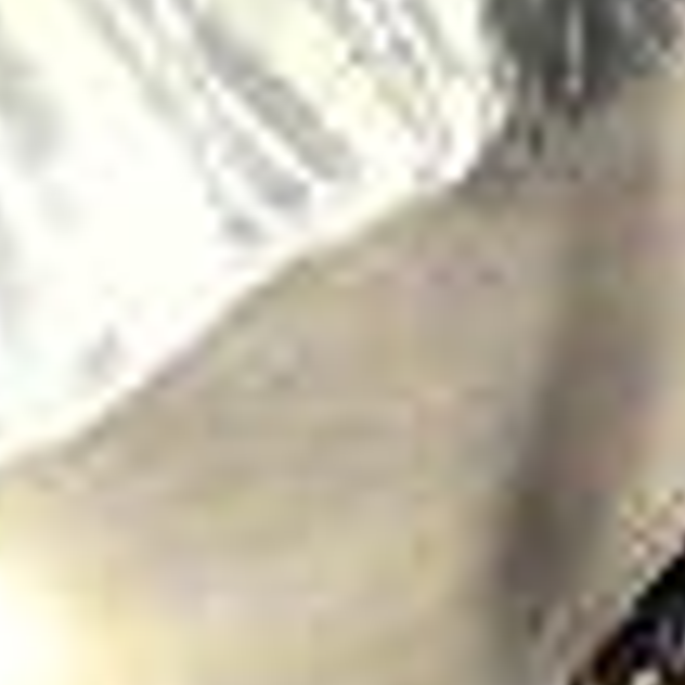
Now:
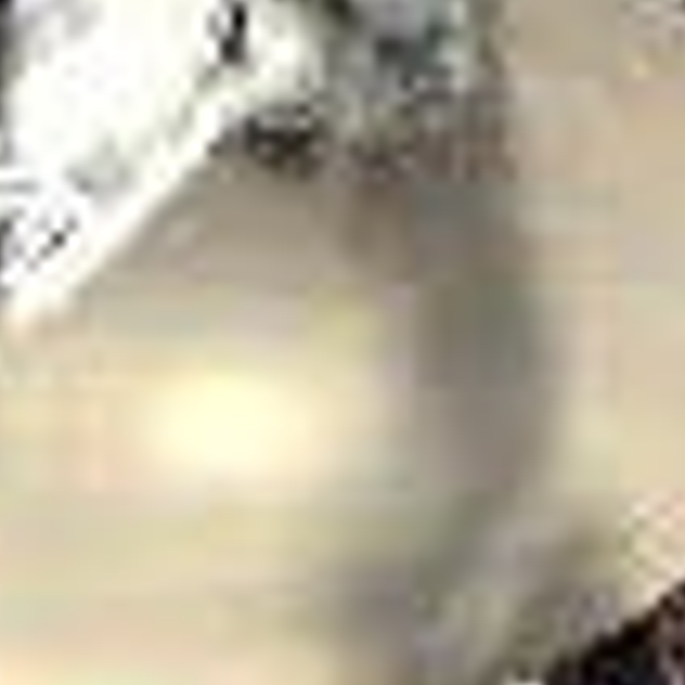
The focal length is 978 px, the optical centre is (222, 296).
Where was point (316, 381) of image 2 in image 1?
[297, 554]
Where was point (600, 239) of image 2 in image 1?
[619, 219]
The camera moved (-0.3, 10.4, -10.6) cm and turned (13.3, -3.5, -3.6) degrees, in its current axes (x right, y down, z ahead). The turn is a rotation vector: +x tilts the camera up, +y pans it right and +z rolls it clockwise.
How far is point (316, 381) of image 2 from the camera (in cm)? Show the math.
Match in image 1: (297, 554)
Lens distortion: small
Corrected for the turn = (297, 554) rotated by (-13.3, 3.5, 3.6) degrees = (342, 827)
Disparity in y = 827 - 381 = 446 px
Pixels from centre = 827 - 296 = 531 px
Depth = (focal length * move down - pixels from centre * move ahead) / disparity = (978 * 10.4 - 531 * (-10.6)) / 446 = (10171.2 - (-5628.6)) / 446 = 15799.8 / 446 = 35.4 cm
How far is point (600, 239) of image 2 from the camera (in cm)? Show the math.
Match in image 1: (619, 219)
Lens distortion: too large to triangulate
Estimated depth ≈ 50.5 cm
